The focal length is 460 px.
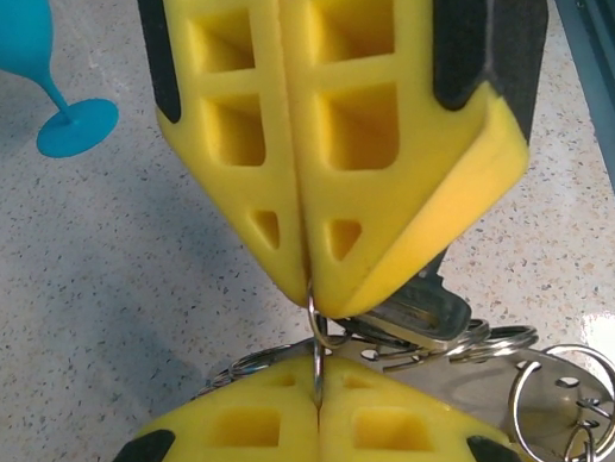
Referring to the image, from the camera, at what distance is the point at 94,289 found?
30.0 centimetres

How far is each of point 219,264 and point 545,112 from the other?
9.67 inches

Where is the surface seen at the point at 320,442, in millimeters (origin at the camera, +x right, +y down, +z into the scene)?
(2, 29, 64)

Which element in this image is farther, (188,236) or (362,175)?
(188,236)

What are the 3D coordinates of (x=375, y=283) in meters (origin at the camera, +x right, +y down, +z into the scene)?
(0.010, 0.007, 0.066)

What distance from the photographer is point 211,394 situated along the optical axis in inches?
2.99

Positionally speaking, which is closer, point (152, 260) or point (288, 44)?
point (288, 44)

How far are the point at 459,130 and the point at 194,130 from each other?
3.9 centimetres

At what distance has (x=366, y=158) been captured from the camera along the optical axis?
6.3 cm

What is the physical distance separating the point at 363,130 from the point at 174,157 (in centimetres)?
32.1

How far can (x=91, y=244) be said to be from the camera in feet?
1.06

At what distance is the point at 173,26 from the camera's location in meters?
0.07

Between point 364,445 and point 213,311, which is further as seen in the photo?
point 213,311

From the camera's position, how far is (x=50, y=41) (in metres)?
0.34

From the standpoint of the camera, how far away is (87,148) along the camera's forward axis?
1.271ft

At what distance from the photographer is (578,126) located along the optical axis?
0.998ft
